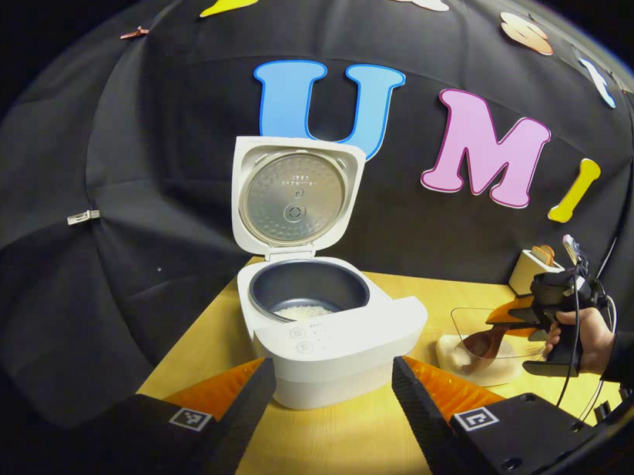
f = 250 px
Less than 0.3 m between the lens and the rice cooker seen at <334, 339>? yes
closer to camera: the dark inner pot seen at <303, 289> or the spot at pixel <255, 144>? the spot at pixel <255, 144>
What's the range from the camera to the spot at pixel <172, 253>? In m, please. approx. 0.674 m
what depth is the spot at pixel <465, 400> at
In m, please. approx. 0.072 m
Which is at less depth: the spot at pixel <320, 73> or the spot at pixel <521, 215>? the spot at pixel <320, 73>
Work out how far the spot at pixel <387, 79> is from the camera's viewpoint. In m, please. approx. 0.421 m
